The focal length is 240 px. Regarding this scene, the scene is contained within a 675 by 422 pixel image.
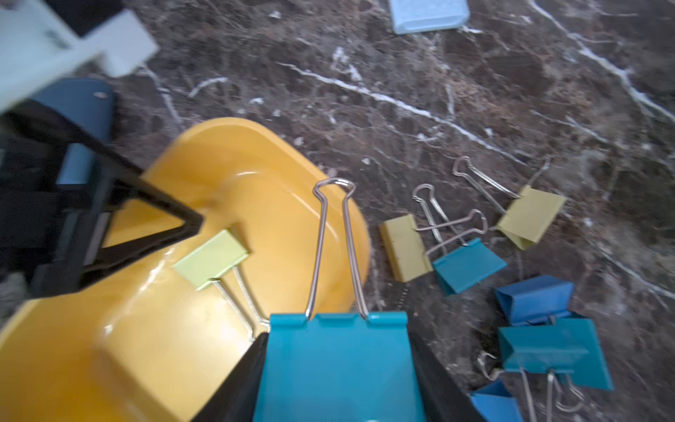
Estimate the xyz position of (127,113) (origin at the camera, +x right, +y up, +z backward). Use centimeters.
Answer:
(-21.5, 9.5, -24.4)

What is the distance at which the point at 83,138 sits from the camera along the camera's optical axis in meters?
0.112

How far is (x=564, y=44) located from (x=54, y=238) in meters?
0.458

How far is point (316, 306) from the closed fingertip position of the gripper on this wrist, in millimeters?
121

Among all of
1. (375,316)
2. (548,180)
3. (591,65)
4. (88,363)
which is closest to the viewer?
(375,316)

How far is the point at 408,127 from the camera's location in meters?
0.246

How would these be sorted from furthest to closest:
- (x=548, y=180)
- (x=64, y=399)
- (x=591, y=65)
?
(x=591, y=65) > (x=548, y=180) > (x=64, y=399)

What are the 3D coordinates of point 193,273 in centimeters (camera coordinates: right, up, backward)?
(-12.0, -4.9, -20.0)

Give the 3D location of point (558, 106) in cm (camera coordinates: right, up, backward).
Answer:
(24.0, 10.5, -25.3)

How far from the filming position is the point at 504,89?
0.838ft

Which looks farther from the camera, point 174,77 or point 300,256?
point 174,77

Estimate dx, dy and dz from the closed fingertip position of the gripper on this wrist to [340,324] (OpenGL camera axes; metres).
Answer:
(0.001, 0.015, 0.015)

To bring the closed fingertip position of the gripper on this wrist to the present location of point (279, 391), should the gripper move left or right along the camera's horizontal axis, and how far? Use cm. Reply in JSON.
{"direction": "left", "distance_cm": 1.8}

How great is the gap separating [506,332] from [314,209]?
0.630 ft

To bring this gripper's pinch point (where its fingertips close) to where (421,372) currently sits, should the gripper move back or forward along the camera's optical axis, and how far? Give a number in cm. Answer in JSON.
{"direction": "back", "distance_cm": 2.2}

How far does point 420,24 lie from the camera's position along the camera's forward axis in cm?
25.5

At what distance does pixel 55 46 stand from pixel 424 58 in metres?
0.288

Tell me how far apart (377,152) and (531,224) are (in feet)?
0.499

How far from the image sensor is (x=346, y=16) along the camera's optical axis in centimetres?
26.8

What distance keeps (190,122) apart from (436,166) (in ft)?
0.838

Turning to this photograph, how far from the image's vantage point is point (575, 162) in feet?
0.795

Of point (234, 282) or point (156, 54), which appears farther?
point (156, 54)

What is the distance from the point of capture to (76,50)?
0.392ft

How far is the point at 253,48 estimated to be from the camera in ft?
0.851

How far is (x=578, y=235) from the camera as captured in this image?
23.0cm

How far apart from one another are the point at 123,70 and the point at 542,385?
38.2 centimetres
